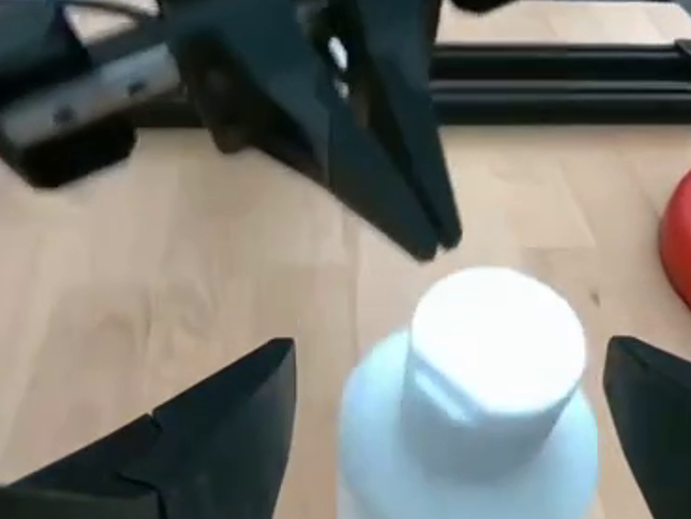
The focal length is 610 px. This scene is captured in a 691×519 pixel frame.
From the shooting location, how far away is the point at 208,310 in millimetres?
296

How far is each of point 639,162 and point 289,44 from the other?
0.998 ft

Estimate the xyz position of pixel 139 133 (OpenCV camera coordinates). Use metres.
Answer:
(-0.128, -0.078, 0.387)

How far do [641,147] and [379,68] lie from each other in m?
0.30

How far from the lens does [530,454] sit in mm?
97

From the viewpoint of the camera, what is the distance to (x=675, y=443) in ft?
0.27

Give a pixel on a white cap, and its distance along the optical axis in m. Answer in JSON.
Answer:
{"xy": [495, 353], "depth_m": 0.088}

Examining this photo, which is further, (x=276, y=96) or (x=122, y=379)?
(x=122, y=379)

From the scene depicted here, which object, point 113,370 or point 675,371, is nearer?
point 675,371

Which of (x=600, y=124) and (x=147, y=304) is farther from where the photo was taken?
(x=600, y=124)

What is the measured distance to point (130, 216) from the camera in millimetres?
337

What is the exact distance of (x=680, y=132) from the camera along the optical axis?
1.298 ft

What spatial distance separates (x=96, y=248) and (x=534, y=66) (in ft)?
1.02

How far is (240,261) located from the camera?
1.037 feet

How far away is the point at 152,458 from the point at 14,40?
0.383 feet

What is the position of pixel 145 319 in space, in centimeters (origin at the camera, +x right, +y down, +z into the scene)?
(-9.3, 2.8, 29.2)

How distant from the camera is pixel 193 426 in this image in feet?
0.24

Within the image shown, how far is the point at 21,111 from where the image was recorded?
15.7 cm
